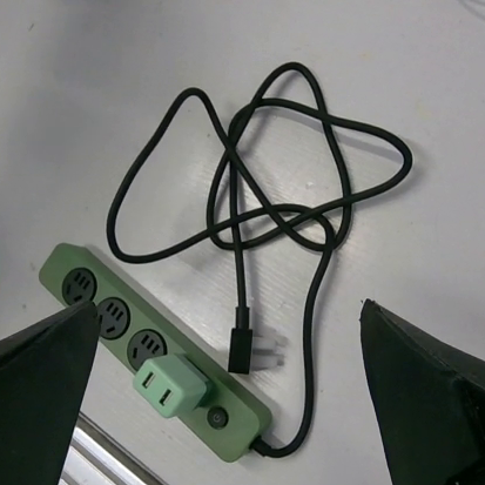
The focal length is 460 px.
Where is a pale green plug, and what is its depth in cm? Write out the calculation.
Pixel: (167, 381)
Endpoints: (147, 359), (194, 407)
Size in pixels = √((194 - 147)² + (407 - 359)²) = 67 px
Real size ≈ 4.8 cm
Distance from the camera = focal length × real size / size in pixels = 460 × 4.8 / 67 = 33.0 cm
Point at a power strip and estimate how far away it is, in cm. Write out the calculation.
Pixel: (229, 417)
Endpoints: (132, 371), (174, 324)
Size in pixels = √((174 - 132)² + (371 - 324)²) = 63 px
Real size ≈ 5.2 cm
Distance from the camera = focal length × real size / size in pixels = 460 × 5.2 / 63 = 38.0 cm
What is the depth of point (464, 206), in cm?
35.0
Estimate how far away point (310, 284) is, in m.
0.378
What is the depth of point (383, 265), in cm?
36.2
